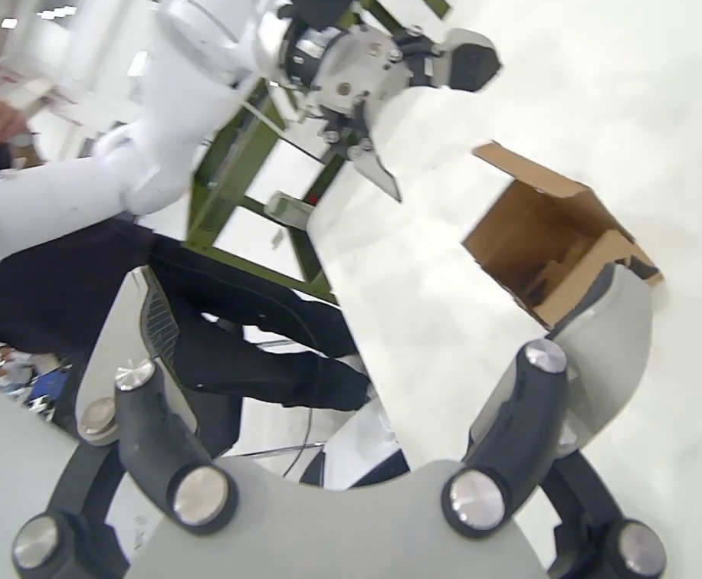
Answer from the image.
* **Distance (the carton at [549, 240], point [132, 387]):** 12.4in
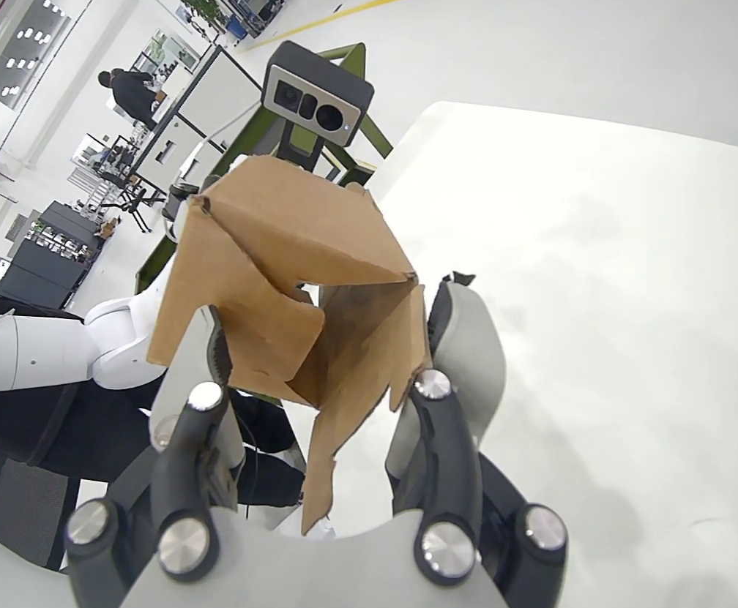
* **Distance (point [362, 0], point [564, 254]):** 167.0in
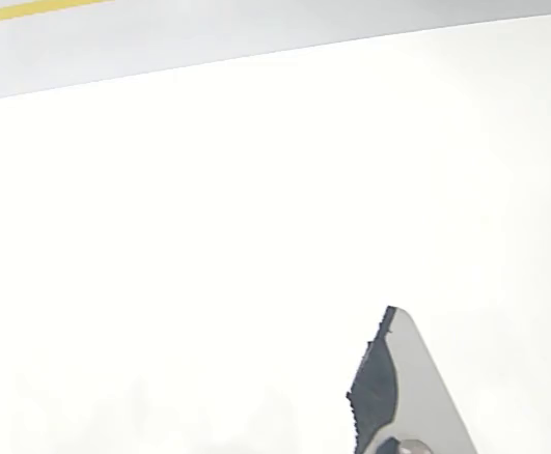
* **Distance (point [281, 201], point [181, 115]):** 3.9in
